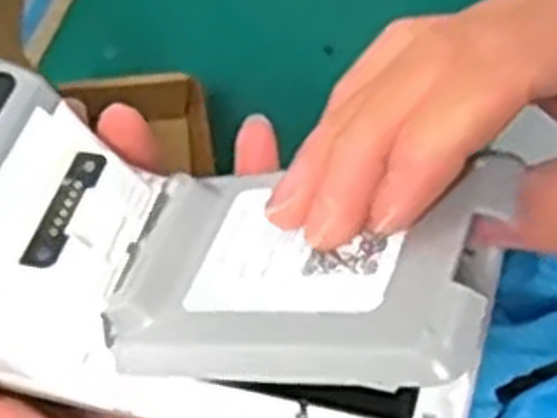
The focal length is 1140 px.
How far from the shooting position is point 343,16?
807 mm

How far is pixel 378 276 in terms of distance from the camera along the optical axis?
28.6cm

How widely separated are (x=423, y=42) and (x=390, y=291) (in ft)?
0.22

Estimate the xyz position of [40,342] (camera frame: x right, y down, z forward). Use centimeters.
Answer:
(-6.5, 3.7, 31.1)

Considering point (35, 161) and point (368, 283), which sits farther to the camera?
point (35, 161)

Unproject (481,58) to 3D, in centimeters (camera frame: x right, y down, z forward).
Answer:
(4.7, -3.5, 27.4)

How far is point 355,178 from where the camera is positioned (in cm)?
28.7

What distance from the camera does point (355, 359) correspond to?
0.27 meters

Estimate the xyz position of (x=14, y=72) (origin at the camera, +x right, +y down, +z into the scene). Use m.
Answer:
(-0.077, -0.040, 0.329)

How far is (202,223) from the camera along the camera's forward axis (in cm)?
33.0

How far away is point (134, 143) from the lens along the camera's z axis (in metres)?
0.35

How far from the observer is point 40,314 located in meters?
0.31

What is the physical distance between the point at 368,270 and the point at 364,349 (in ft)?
0.08

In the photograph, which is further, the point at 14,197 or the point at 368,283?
the point at 14,197

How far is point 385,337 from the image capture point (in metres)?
0.27

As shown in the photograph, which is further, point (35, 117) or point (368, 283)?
point (35, 117)

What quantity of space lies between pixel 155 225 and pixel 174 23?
48.7cm

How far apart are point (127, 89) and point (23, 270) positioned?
1.281 feet

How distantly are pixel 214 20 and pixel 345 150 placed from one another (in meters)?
0.53

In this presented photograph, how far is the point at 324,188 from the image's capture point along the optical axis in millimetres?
295
